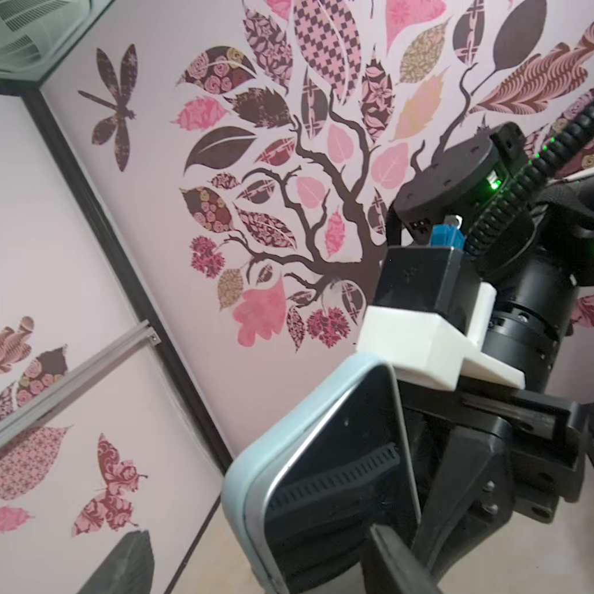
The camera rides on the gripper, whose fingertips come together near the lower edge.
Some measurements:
Q1. does the gripper need to shift right to line up with the phone
A1. yes

Q2. How far is the phone in front of your fingers, counting only the gripper's forward direction (metres)?
A2. 0.026

